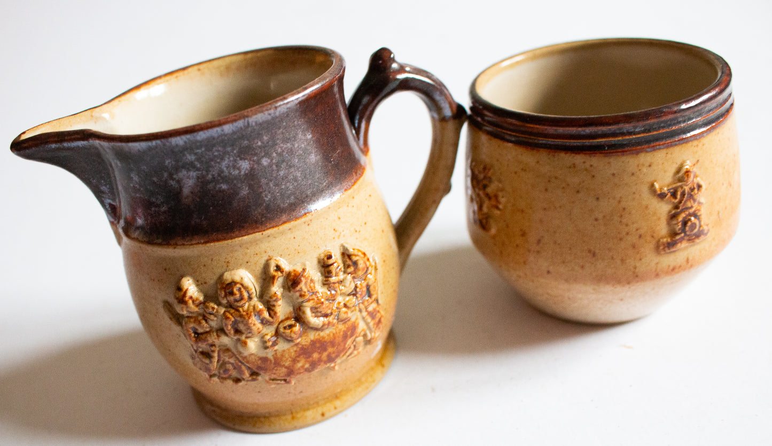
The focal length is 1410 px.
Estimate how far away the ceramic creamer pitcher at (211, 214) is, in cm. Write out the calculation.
Edge pixels: (11, 152), (457, 152)
Physical span ≈ 11.9 cm
Apparent span = 457 - 11 = 446 px
Depth = focal length · physical span / apparent span = 1410 · 11.9 / 446 = 37.6 cm
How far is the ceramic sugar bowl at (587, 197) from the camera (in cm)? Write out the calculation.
Edge pixels: (603, 39), (603, 322)
Physical span ≈ 7.9 cm
Apparent span = 322 - 39 = 283 px
Depth = focal length · physical span / apparent span = 1410 · 7.9 / 283 = 39.4 cm
